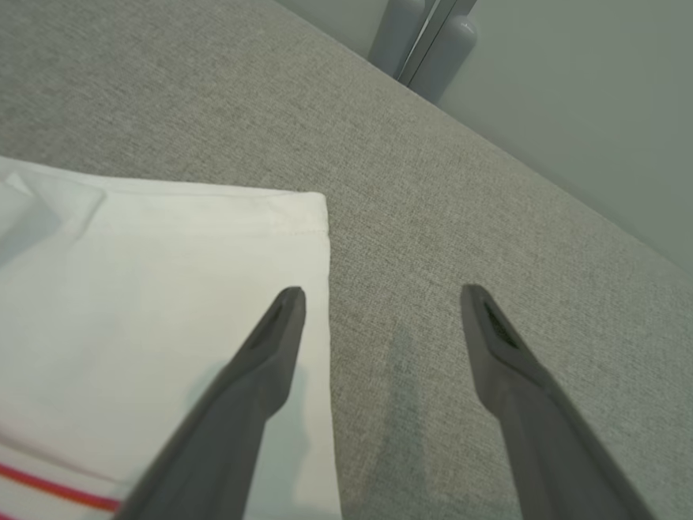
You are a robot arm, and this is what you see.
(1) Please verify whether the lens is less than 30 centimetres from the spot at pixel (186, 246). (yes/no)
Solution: Yes.
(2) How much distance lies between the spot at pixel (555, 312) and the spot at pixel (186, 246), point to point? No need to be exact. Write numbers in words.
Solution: Eighteen centimetres.
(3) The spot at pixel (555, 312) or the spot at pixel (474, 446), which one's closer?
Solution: The spot at pixel (474, 446).
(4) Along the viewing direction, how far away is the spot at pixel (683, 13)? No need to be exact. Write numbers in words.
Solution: Thirty centimetres.
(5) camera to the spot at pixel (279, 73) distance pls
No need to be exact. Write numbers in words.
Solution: Nineteen centimetres.
